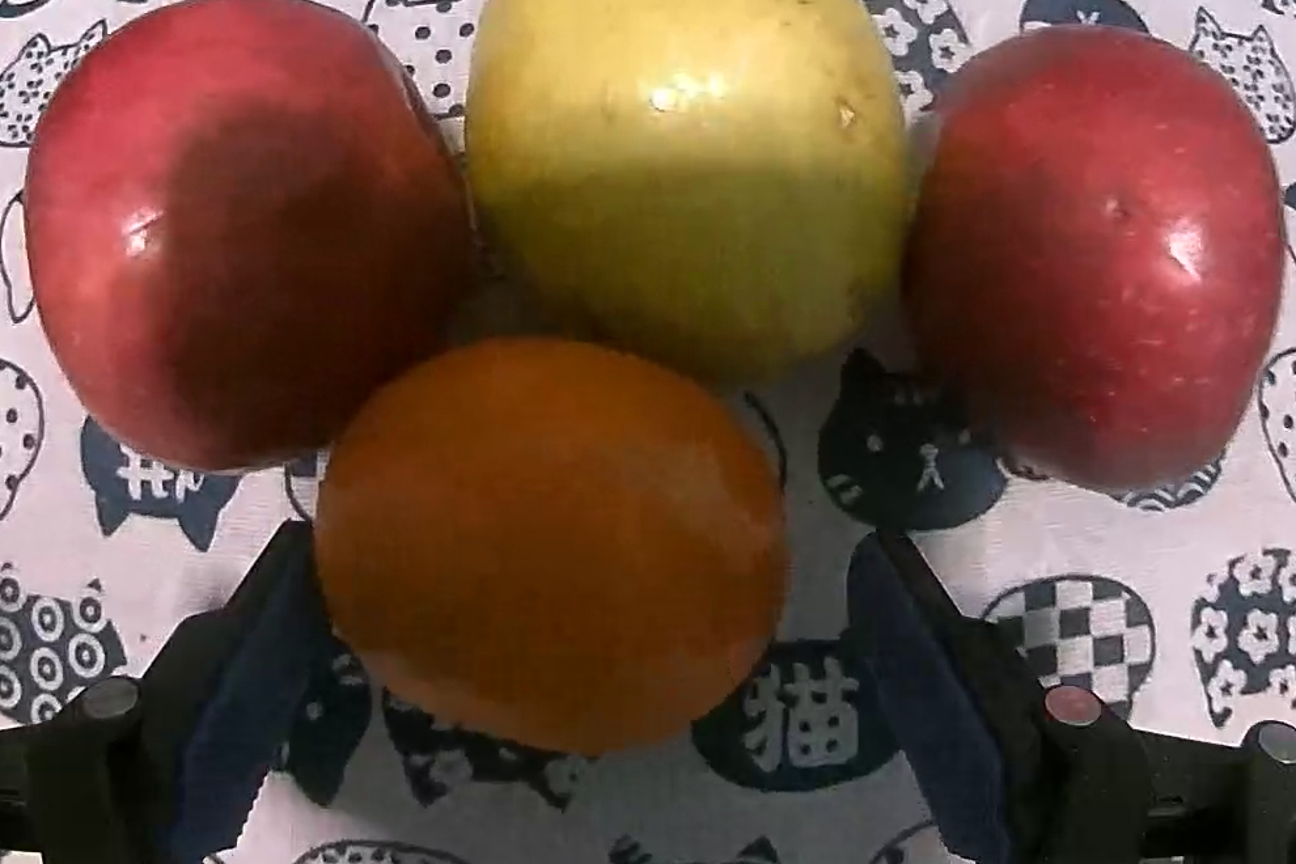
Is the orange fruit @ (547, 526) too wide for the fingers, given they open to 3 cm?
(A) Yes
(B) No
A
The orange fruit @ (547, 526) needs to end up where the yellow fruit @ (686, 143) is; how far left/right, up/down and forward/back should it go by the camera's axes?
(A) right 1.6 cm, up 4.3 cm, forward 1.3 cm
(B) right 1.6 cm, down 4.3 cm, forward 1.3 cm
A
